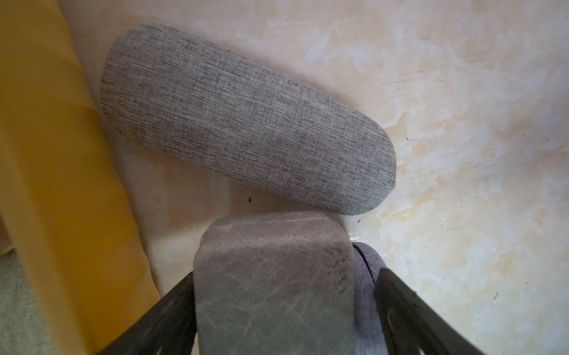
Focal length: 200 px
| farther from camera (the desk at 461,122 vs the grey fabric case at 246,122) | desk |
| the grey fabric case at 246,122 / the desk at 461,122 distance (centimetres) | 16.3 |
